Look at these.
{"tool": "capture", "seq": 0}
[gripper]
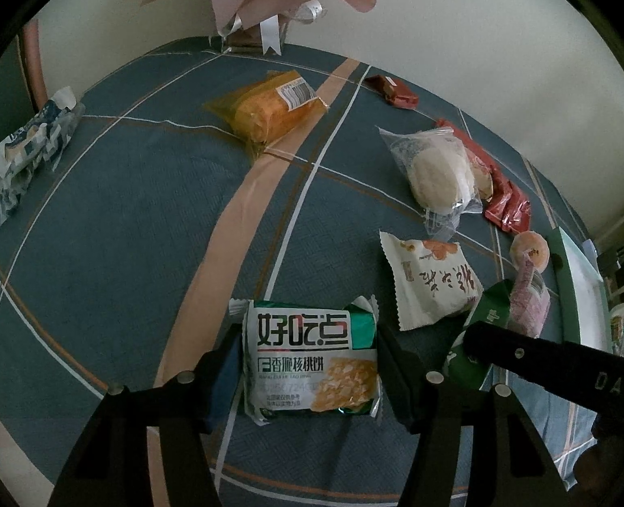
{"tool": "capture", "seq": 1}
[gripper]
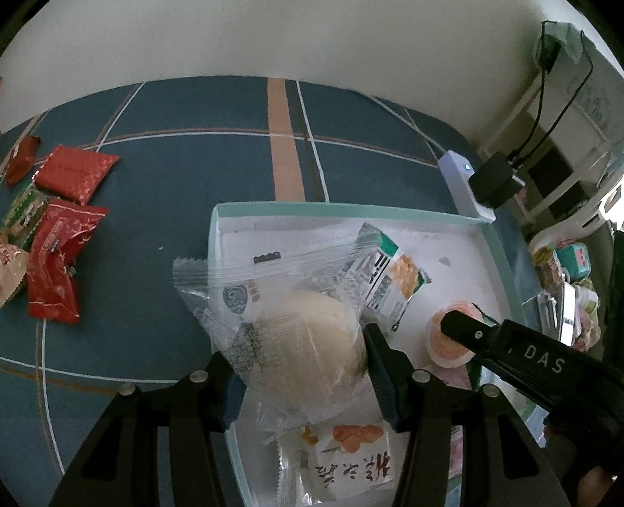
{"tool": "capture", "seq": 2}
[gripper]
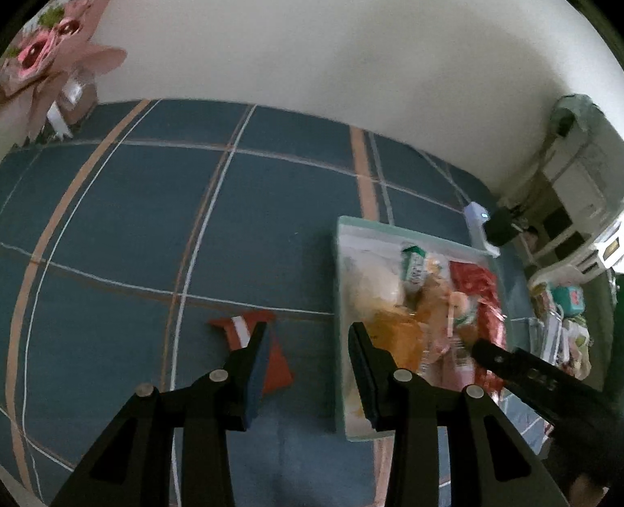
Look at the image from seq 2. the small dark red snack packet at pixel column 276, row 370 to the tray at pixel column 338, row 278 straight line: 10.4 centimetres.
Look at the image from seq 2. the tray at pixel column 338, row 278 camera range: 23.8 centimetres.
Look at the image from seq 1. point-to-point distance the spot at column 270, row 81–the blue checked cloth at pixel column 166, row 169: 22.5 centimetres.
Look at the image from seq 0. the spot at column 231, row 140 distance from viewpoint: 18.9 centimetres.
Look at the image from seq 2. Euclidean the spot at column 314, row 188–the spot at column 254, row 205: 8.8 centimetres.
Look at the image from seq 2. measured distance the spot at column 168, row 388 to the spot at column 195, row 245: 14.6 centimetres.
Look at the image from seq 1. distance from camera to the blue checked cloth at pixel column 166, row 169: 18.3 centimetres.
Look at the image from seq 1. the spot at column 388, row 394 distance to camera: 7.4 centimetres.
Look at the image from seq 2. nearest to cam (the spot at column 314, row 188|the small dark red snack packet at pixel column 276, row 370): The small dark red snack packet at pixel column 276, row 370.
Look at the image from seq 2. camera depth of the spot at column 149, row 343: 18.0 centimetres.
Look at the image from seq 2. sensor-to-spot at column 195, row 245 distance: 24.2 centimetres.
